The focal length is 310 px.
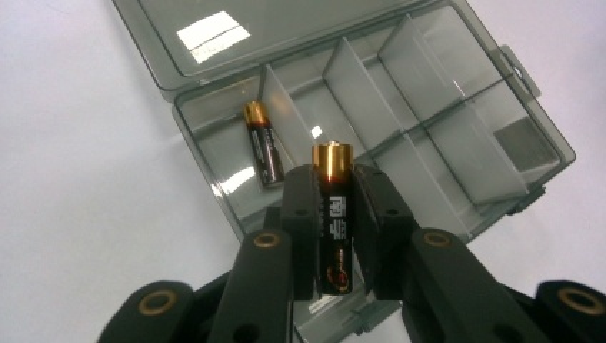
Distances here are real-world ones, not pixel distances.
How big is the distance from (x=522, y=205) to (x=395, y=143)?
0.085m

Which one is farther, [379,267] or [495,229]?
[495,229]

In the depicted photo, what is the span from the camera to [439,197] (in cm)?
16.2

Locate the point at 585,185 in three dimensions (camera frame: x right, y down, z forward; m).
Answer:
(0.219, 0.010, 0.239)

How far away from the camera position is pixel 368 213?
0.077m

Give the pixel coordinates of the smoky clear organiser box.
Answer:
[500,172]

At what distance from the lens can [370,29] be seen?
0.592ft

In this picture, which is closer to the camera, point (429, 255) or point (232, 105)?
point (429, 255)

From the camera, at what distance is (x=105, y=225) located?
0.157 meters

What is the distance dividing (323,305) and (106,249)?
0.383 ft

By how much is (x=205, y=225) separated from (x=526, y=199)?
0.183 metres

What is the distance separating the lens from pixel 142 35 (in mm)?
175

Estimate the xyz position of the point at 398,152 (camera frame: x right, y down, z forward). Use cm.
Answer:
(5.3, -1.1, 17.3)

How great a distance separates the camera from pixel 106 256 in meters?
0.154

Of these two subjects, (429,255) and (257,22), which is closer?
(429,255)

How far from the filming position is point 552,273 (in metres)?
0.211

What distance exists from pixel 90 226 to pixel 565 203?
312 millimetres

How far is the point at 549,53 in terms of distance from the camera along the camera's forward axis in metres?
0.268
